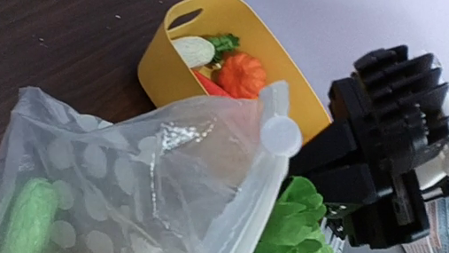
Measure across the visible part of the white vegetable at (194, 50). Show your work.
Real span ≈ 4.9 cm
Edge pixels: (190, 36), (200, 65)
Span in pixels = √((200 − 190)² + (65 − 36)²) = 31 px
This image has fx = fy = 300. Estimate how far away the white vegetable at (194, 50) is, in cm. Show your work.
Distance from the camera = focal length × real span / span in pixels = 300 × 4.9 / 31 = 47.4 cm
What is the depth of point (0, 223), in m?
0.228
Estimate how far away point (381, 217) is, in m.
0.146
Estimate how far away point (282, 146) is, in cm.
11.1
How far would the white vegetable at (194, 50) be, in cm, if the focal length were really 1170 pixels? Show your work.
Distance from the camera = focal length × real span / span in pixels = 1170 × 4.9 / 31 = 184.9 cm
